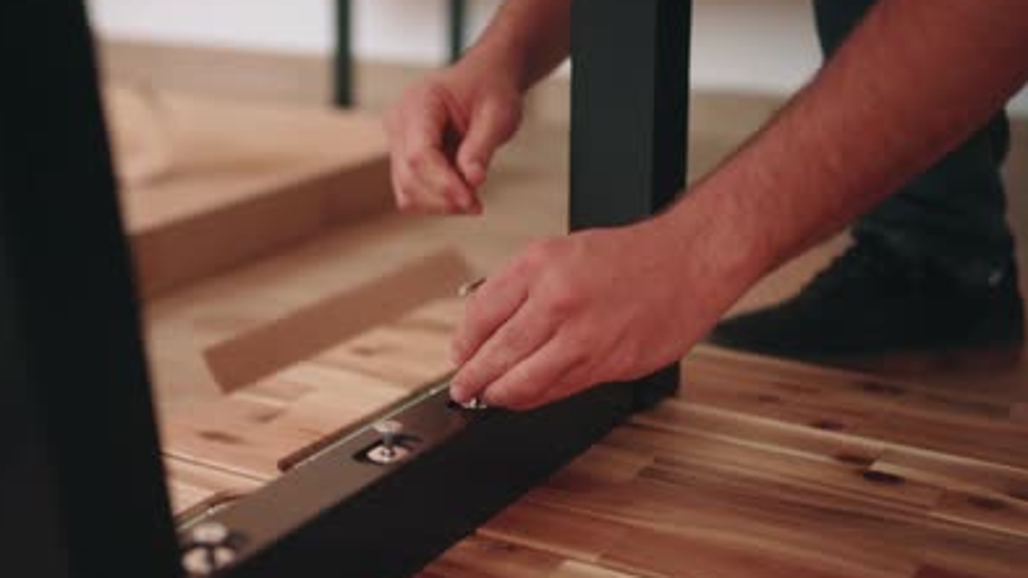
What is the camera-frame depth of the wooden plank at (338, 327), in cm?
107.4
